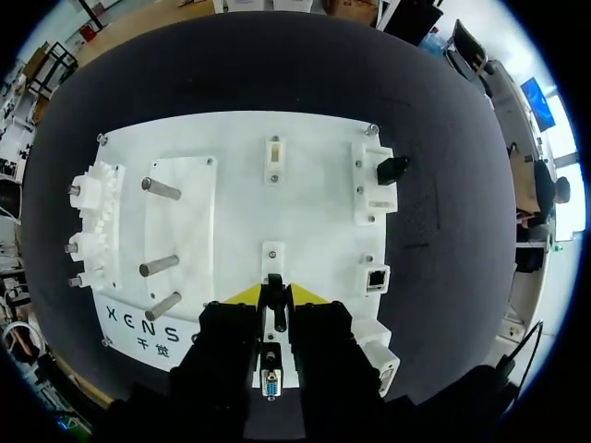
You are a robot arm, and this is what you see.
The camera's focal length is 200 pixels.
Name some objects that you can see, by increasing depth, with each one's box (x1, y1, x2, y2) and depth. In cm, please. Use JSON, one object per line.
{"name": "metal peg", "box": [145, 292, 182, 321], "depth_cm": 8.6}
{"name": "metal peg", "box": [139, 255, 179, 277], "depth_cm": 9.0}
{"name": "metal peg", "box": [141, 177, 181, 200], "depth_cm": 9.2}
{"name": "white assembly board", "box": [94, 112, 386, 370], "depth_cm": 13.5}

